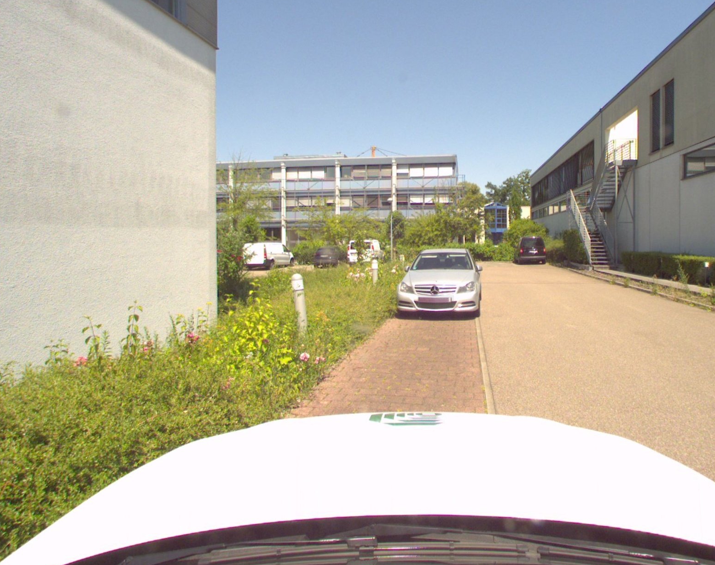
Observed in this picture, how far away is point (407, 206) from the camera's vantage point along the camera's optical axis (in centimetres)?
5130

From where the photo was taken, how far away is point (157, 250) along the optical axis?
9.39 metres

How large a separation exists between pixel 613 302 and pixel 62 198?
11.8 m

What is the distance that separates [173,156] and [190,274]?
8.45 ft

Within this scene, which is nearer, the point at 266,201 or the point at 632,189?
the point at 632,189

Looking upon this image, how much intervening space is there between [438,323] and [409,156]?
40578mm

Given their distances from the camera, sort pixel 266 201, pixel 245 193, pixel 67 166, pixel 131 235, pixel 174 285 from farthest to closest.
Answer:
pixel 266 201
pixel 245 193
pixel 174 285
pixel 131 235
pixel 67 166

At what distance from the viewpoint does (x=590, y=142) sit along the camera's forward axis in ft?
91.9

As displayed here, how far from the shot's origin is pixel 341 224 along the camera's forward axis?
1541 inches

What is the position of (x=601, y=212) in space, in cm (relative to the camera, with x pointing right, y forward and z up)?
(1294, 2217, 359)

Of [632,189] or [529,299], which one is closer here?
[529,299]

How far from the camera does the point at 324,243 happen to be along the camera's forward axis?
3877 cm

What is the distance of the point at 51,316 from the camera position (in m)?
7.35

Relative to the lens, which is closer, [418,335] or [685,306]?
[418,335]

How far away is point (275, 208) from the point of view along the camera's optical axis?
157 feet

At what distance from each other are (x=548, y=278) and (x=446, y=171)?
27.7m

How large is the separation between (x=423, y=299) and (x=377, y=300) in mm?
972

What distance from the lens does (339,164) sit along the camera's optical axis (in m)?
46.3

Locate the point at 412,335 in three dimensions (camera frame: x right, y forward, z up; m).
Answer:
(0.99, 7.81, -0.90)

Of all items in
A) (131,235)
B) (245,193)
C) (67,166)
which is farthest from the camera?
(245,193)

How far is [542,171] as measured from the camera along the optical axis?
4625 cm

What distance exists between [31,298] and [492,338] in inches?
273

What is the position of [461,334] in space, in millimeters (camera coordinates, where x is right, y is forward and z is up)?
(1810, 7579, -865)
